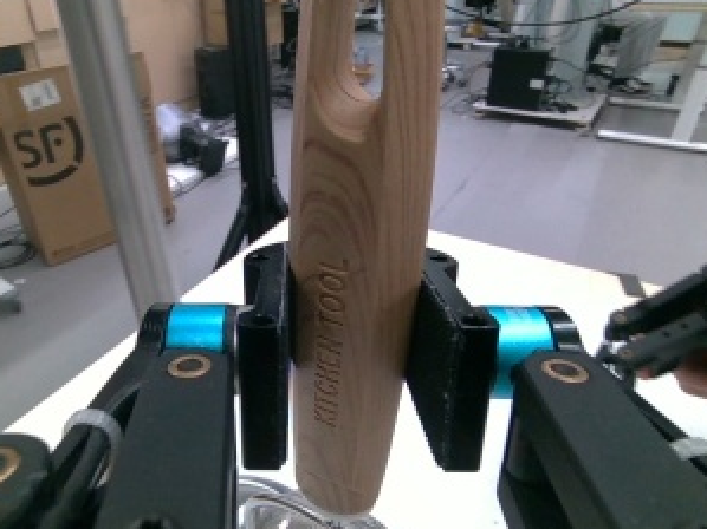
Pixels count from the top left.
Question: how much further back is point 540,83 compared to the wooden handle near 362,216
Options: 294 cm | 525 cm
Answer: 294 cm

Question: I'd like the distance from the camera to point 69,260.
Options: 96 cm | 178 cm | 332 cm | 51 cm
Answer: 178 cm

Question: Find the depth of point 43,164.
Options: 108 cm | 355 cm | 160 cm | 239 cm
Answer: 160 cm

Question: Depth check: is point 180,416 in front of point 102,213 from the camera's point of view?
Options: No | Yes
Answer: Yes

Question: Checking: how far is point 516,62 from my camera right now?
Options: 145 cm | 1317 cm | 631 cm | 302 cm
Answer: 302 cm

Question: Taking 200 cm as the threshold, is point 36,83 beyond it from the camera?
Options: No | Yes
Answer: No

